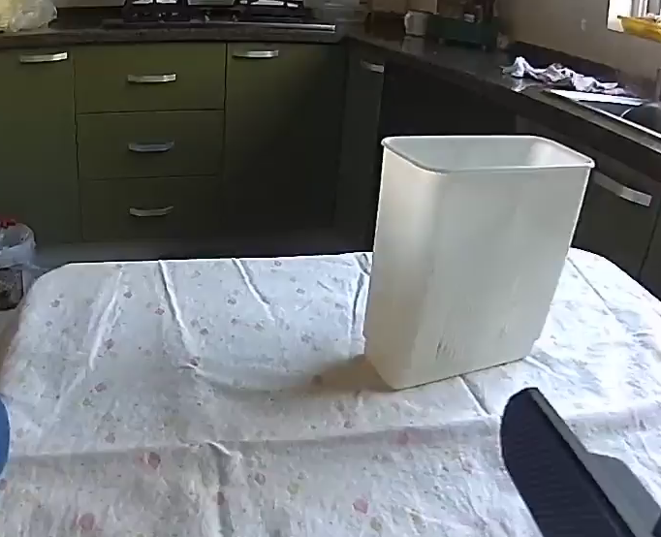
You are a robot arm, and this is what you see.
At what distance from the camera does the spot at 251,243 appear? 7.1 feet
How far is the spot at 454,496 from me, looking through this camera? 1.1 feet
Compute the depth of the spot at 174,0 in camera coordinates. 6.0 feet
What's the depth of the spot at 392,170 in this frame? 1.2 feet
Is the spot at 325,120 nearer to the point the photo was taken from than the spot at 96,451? no
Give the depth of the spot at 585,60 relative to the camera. 5.3 feet
